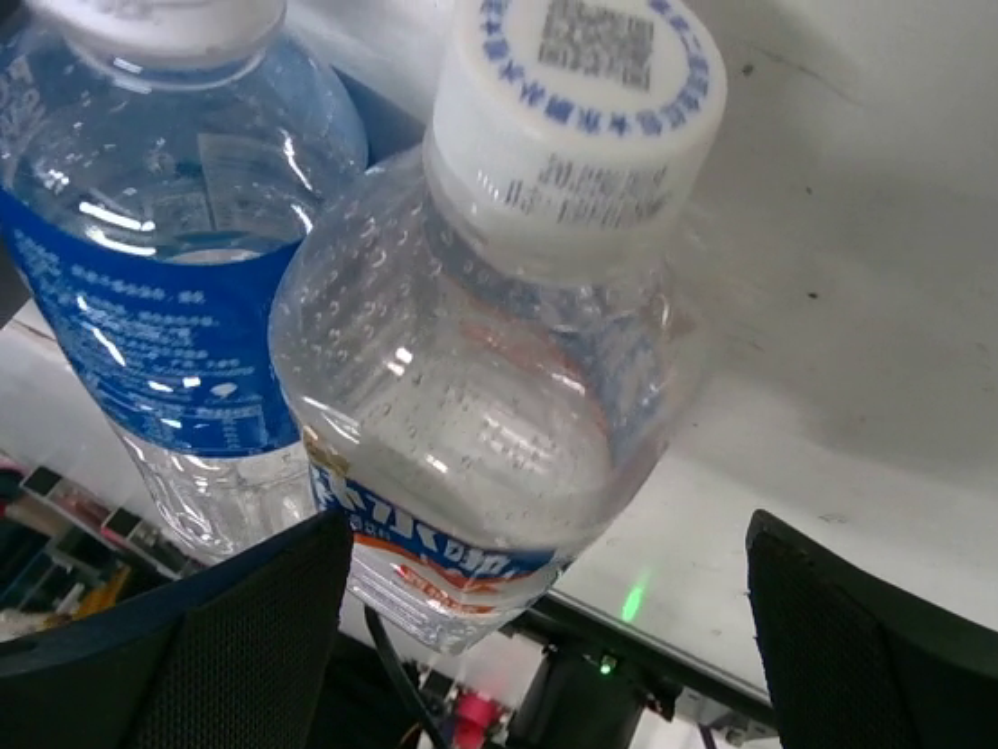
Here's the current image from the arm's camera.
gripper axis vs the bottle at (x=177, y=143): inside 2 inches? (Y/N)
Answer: N.
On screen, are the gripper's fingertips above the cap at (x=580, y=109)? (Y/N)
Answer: N.
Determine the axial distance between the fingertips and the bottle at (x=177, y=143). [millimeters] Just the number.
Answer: 17
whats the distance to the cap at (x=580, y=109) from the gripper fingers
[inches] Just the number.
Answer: 3.6
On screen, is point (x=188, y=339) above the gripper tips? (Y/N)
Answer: Y.
